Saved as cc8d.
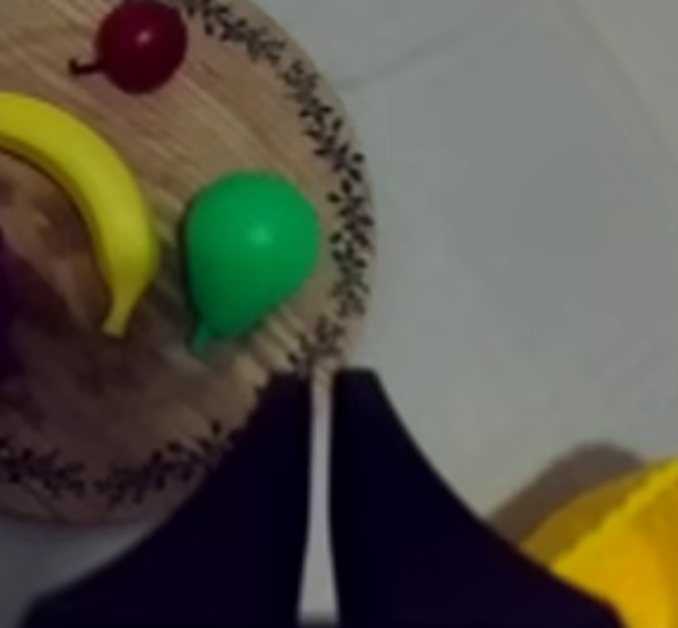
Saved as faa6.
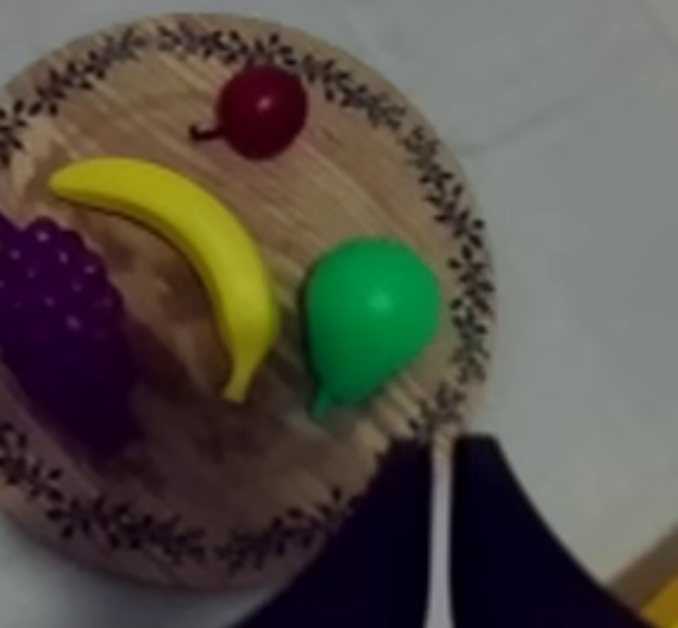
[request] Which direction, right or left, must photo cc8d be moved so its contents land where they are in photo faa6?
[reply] right
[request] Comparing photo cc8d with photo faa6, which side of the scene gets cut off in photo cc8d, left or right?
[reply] left
